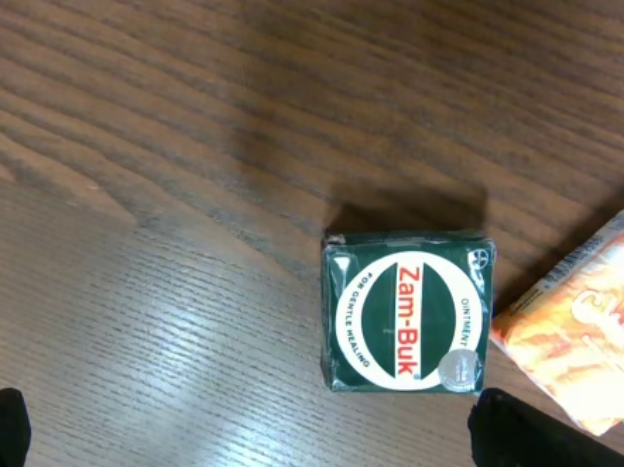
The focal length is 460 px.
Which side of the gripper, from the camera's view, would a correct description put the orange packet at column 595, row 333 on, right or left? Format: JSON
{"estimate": "right"}

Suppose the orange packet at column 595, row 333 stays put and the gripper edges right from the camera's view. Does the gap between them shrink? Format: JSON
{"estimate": "yes"}

